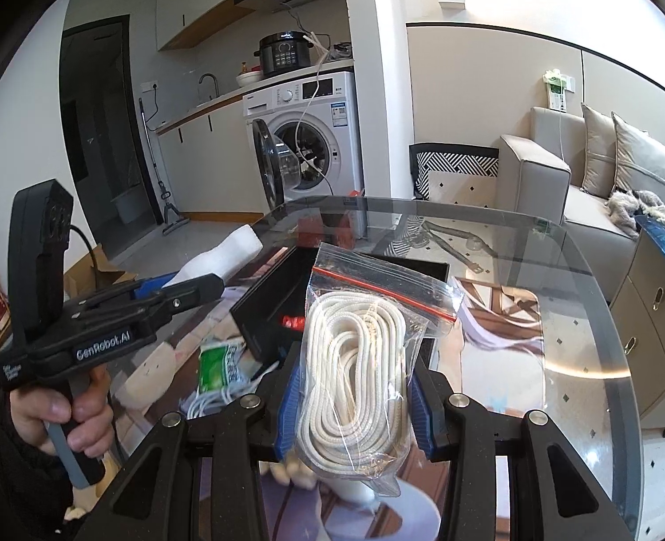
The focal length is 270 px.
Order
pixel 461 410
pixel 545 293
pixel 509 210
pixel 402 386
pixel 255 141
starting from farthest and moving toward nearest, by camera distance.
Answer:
1. pixel 255 141
2. pixel 509 210
3. pixel 545 293
4. pixel 402 386
5. pixel 461 410

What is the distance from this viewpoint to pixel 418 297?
0.126 metres

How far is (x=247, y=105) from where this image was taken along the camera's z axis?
1.180 m

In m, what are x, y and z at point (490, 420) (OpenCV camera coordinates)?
(0.046, 0.044, 0.061)

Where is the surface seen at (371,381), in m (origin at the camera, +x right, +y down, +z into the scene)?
(0.014, 0.041, 0.095)

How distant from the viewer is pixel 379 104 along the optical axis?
972 millimetres

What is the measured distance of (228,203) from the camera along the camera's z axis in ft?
5.984

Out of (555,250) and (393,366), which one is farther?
(555,250)

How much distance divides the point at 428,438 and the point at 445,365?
0.191m

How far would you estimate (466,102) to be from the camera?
117.8 centimetres

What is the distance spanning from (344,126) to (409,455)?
1175mm

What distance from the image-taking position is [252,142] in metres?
1.266

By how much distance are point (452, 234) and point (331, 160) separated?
847 mm

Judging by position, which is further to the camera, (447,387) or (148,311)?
(148,311)

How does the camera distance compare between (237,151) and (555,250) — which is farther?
(237,151)

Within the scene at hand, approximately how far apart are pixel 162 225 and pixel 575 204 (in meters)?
2.779

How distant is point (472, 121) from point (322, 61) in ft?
2.881

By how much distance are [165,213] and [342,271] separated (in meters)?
2.423

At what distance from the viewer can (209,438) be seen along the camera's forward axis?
6.5 centimetres

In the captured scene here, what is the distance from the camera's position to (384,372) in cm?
9.6

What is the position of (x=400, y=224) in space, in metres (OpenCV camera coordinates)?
(0.139, -0.095, 0.545)

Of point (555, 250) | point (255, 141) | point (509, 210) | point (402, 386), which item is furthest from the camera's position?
point (255, 141)

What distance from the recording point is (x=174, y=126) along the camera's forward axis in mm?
1613
